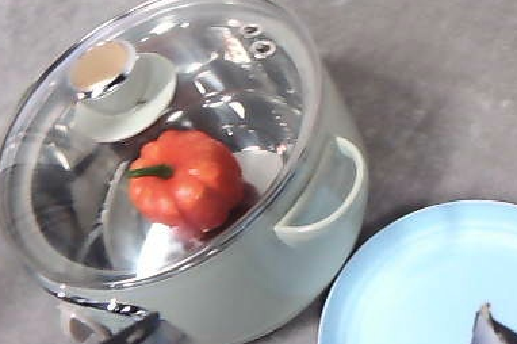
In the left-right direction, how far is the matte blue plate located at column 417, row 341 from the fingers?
Right by 68 mm
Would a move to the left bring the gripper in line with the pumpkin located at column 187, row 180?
Yes
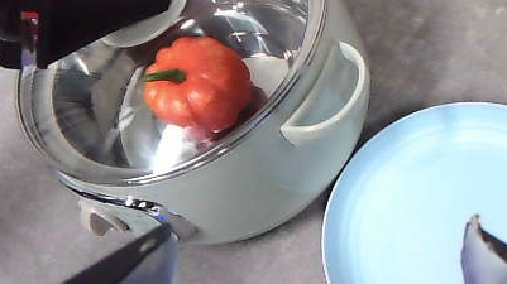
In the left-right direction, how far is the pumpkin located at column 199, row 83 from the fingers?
Left by 86 mm
